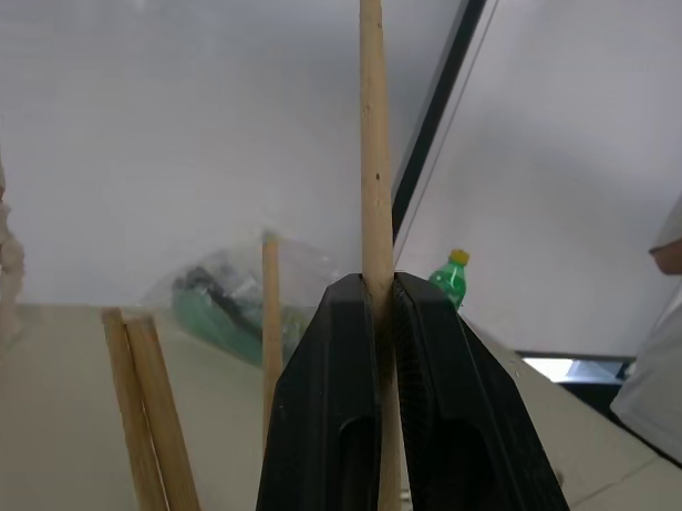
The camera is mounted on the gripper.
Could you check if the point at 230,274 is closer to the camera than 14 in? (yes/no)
No.
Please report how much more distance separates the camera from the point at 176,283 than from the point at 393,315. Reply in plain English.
The depth offset of the point at 176,283 relative to the point at 393,315 is 15.2 in.
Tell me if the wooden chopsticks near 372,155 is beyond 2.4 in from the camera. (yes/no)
Yes.
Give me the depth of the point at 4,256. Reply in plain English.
Relative to the camera, the point at 4,256 sits at a depth of 13.3 in.
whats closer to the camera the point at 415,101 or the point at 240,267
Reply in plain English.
Of the point at 415,101 and the point at 240,267, the camera is closer to the point at 240,267.
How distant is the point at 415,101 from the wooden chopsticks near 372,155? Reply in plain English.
The real-world distance between the wooden chopsticks near 372,155 and the point at 415,101 is approximately 33.7 in.
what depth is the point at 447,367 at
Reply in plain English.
From where the picture was taken, the point at 447,367 is about 2.6 in away.
